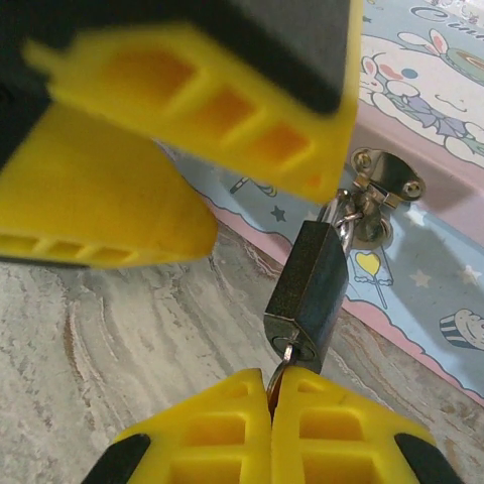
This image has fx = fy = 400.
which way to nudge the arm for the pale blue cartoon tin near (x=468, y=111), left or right right
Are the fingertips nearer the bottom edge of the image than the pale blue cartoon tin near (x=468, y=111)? yes
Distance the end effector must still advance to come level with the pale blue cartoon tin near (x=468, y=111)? 6.0 cm
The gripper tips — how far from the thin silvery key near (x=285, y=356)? 1.0 cm
